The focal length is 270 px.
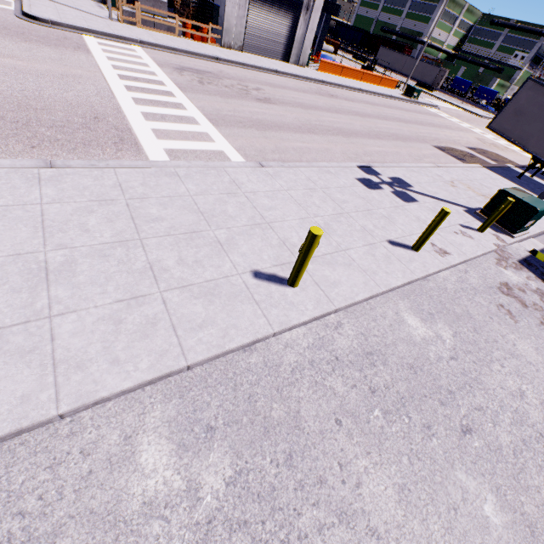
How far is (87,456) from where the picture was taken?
2.65m

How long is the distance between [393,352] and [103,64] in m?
16.0

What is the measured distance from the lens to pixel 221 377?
11.6ft

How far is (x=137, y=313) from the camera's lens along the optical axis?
3.70 m

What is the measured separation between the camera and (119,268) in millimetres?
4152

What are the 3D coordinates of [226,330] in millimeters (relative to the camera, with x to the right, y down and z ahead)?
(-647, 828, 3869)

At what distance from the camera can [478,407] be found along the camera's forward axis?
4207mm

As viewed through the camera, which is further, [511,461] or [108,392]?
[511,461]

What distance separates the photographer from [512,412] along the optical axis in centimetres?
430

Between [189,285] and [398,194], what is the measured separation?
8.06 m

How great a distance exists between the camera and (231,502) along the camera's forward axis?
2.69m

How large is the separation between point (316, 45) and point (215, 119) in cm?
3296

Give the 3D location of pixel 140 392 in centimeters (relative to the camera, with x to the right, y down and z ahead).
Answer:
(-153, 140, 317)

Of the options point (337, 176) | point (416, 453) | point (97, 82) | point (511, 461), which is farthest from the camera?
point (97, 82)

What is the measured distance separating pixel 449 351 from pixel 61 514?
565 cm

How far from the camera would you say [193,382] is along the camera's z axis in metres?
3.40

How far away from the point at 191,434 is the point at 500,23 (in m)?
96.9

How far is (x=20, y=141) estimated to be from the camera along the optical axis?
20.7 feet

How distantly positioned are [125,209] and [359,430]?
5314 millimetres

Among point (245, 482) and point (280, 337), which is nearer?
point (245, 482)

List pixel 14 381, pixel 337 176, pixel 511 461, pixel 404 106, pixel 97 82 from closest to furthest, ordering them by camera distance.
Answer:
1. pixel 14 381
2. pixel 511 461
3. pixel 337 176
4. pixel 97 82
5. pixel 404 106

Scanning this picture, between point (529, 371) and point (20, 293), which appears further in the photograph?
point (529, 371)

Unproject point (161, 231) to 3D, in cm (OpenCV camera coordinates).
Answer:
(-202, -74, 496)
